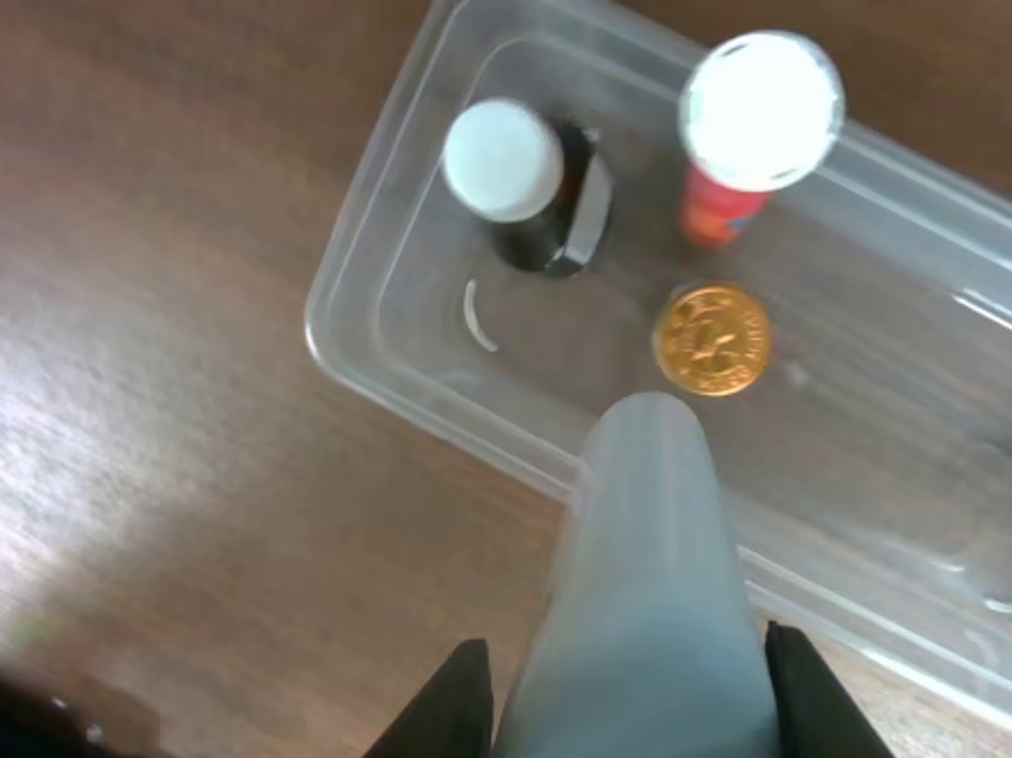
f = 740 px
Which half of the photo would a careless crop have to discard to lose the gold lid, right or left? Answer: right
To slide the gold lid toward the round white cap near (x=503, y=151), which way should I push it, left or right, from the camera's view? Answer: left
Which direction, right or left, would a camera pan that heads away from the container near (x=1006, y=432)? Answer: left
